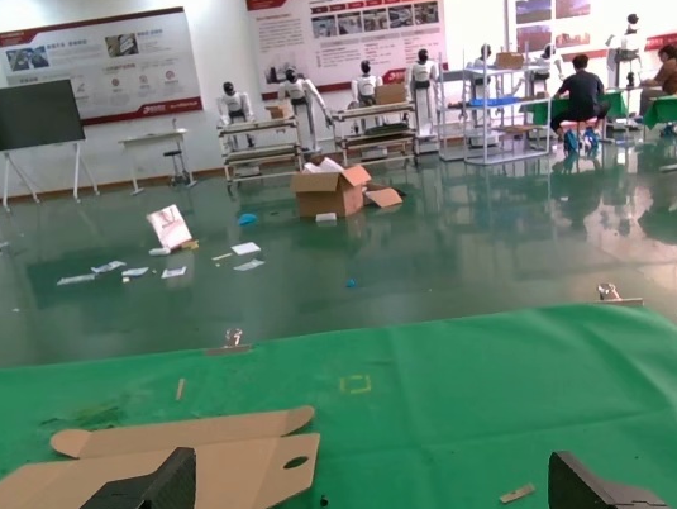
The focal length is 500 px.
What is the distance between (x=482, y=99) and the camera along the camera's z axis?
618.3cm

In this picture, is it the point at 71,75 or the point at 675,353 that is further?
the point at 71,75

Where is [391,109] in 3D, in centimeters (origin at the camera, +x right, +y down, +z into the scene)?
(72.5, -197.1, 672.1)

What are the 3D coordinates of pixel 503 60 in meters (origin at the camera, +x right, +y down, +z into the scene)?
(2.034, -2.401, 6.057)

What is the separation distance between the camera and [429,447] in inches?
19.84

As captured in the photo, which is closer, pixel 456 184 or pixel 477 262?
pixel 477 262

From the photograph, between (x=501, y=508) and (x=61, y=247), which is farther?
(x=61, y=247)

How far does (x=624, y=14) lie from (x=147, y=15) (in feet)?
18.627

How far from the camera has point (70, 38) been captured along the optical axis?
5.877 m

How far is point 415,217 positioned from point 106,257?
2709 mm

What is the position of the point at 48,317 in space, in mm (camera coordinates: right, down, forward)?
(-1846, 400, 3157)

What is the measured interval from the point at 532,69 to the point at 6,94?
6.262 meters

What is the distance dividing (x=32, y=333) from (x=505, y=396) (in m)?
3.134

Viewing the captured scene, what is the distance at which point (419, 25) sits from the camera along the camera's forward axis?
21.068 ft

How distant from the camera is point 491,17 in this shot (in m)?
6.221

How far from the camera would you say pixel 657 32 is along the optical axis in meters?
5.696

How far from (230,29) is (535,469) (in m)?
6.643

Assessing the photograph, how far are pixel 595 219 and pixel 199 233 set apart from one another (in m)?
3.463

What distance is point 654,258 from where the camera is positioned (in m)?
3.028

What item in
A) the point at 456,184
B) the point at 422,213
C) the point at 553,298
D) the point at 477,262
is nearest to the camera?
the point at 553,298

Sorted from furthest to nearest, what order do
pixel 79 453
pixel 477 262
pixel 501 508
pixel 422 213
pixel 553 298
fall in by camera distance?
1. pixel 422 213
2. pixel 477 262
3. pixel 553 298
4. pixel 79 453
5. pixel 501 508

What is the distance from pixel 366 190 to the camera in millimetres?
4827

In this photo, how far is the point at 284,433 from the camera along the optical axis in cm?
55.0
